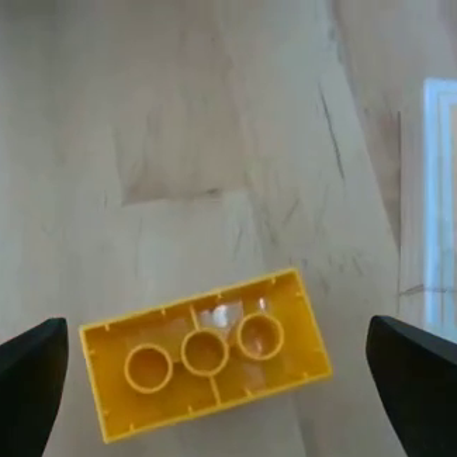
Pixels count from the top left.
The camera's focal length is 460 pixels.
**How far into the scene is the yellow brick at [204, 352], counting from the camera?
A) 13 cm
B) 26 cm**
A

